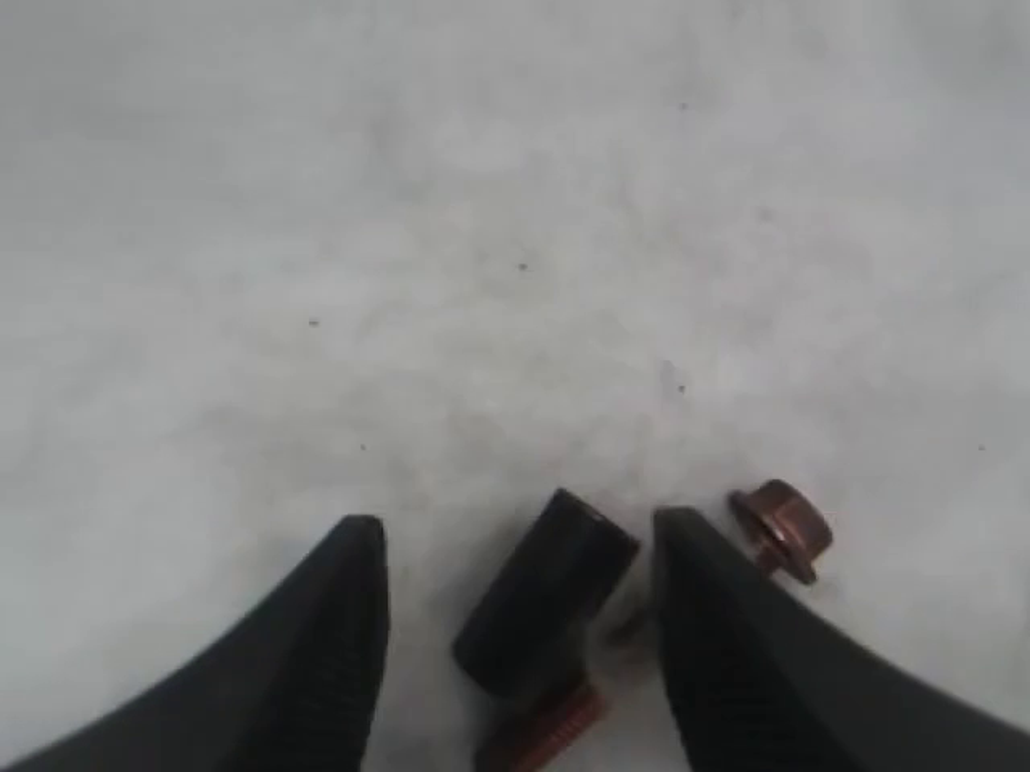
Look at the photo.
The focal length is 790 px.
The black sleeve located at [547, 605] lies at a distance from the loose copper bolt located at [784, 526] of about 0.04 meters.
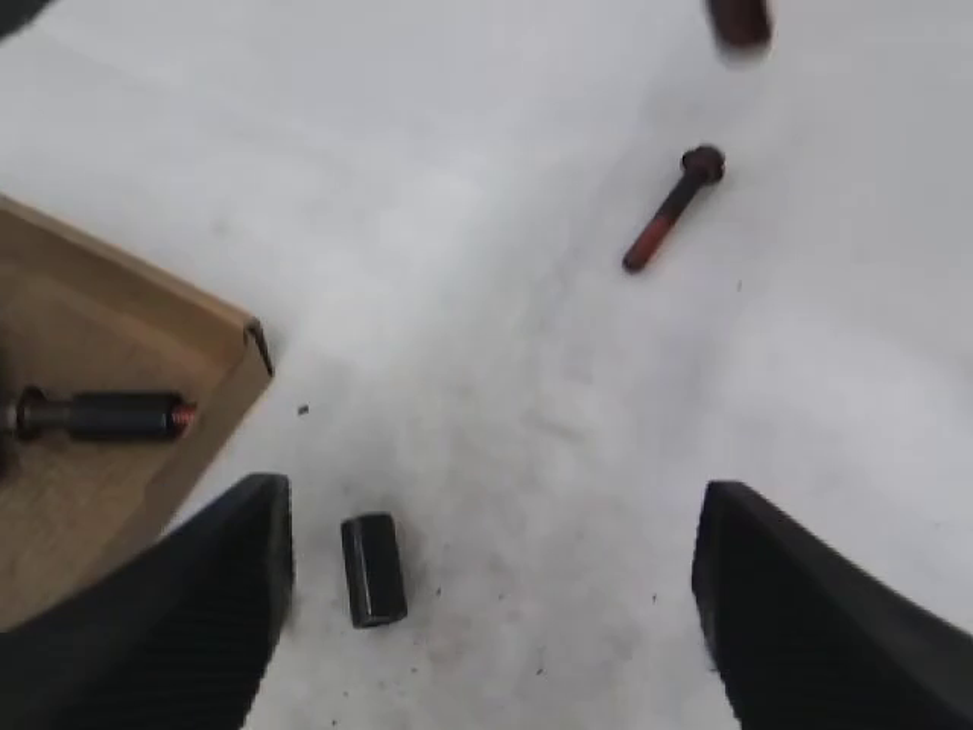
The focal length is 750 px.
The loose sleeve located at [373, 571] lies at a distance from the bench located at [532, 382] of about 0.09 meters.
